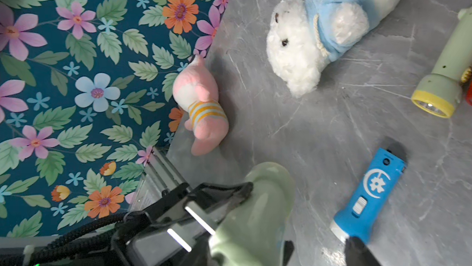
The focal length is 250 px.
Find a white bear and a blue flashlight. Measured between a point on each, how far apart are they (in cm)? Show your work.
White bear: pixel (318, 25), depth ≈ 34.8 cm
Blue flashlight: pixel (353, 222), depth ≈ 29.7 cm
Offset across the image ≈ 23.5 cm
Depth offset = 34.8 - 29.7 = 5.1 cm
Straight-line distance = √(offset across the image² + depth offset²) = √(23.5² + 5.1²) = 24.0 cm
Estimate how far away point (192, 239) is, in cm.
15.1
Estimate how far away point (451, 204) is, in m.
0.279
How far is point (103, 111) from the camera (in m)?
0.584
